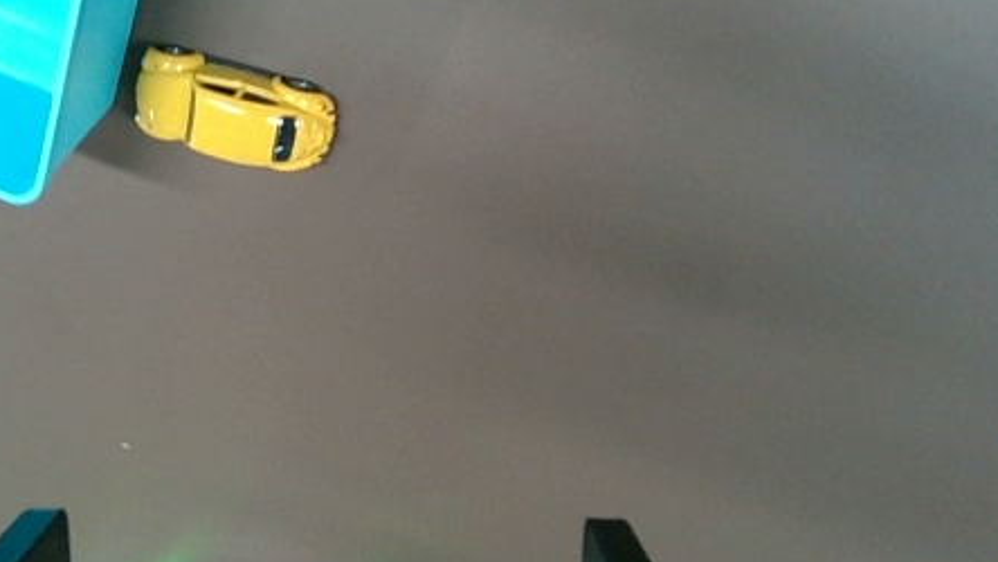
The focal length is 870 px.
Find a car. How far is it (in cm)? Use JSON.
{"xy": [241, 115], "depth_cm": 43.7}
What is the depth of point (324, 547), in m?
0.609
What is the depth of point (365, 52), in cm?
44.9
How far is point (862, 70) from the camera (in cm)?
42.2
